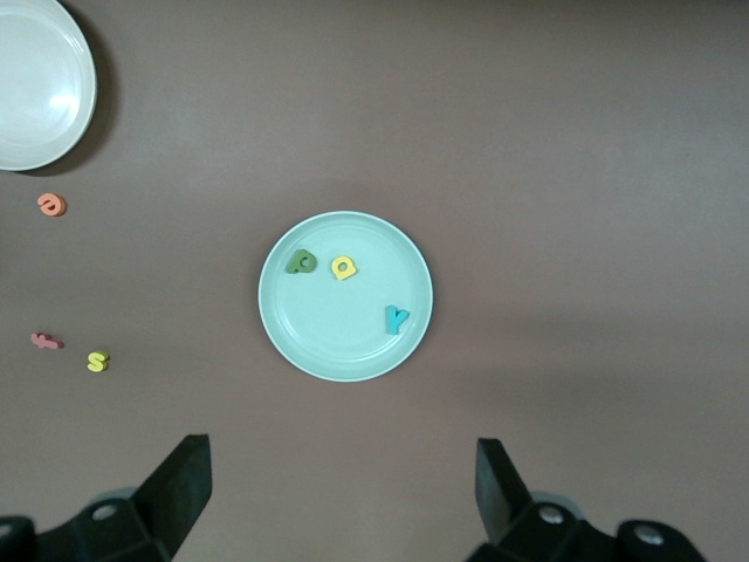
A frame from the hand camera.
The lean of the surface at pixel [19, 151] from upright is 67 deg.
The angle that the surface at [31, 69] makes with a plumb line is 87 deg.
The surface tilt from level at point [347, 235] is 8 deg.
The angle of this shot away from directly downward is 9 deg.
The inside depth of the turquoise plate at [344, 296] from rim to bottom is 21 millimeters.
